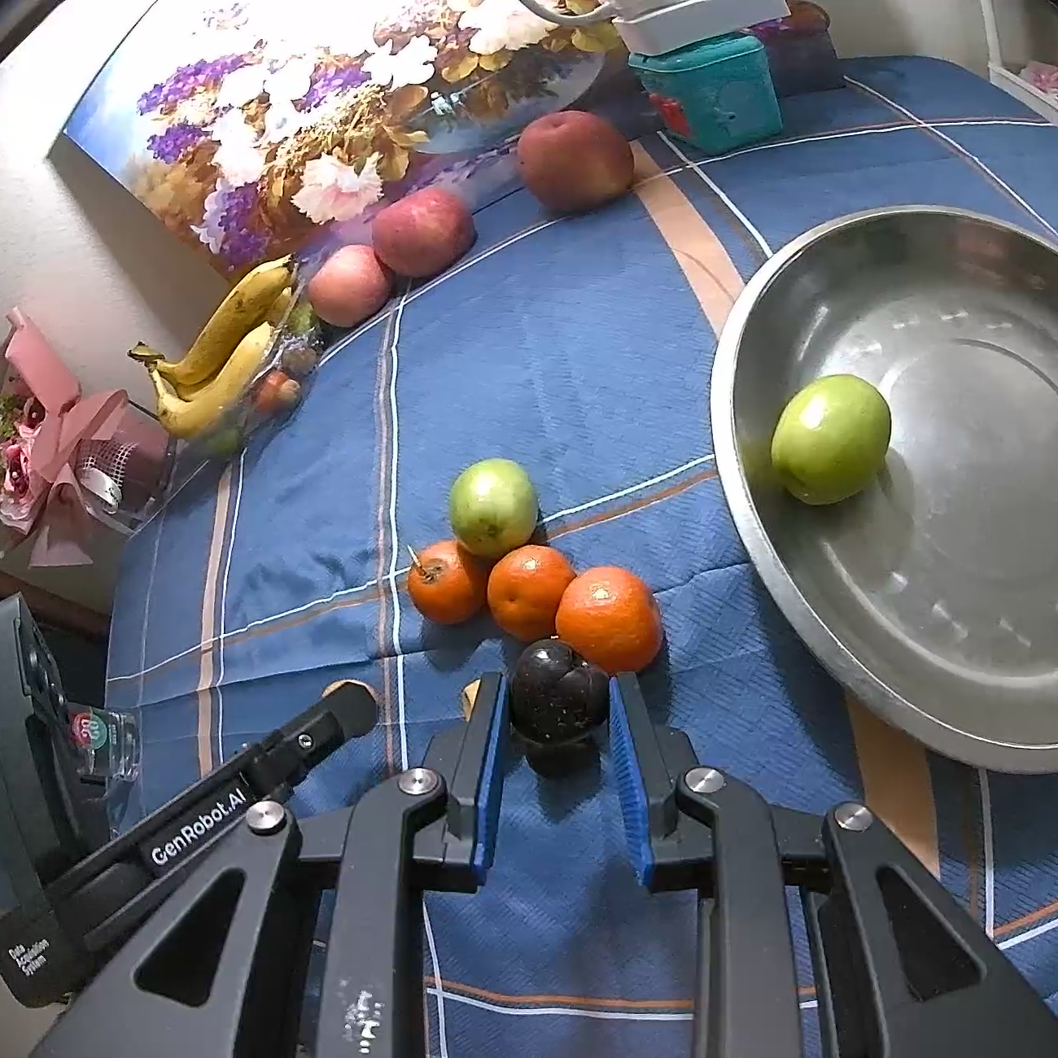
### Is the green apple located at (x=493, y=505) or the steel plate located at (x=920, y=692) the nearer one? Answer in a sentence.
Between the green apple located at (x=493, y=505) and the steel plate located at (x=920, y=692), the one that comes first in depth is the steel plate.

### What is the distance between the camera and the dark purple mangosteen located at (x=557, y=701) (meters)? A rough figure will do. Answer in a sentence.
The dark purple mangosteen located at (x=557, y=701) is at a depth of 0.12 m.

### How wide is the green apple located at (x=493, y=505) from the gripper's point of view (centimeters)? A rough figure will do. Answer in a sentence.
To fit around the green apple located at (x=493, y=505), the fingers should spread 4 cm.

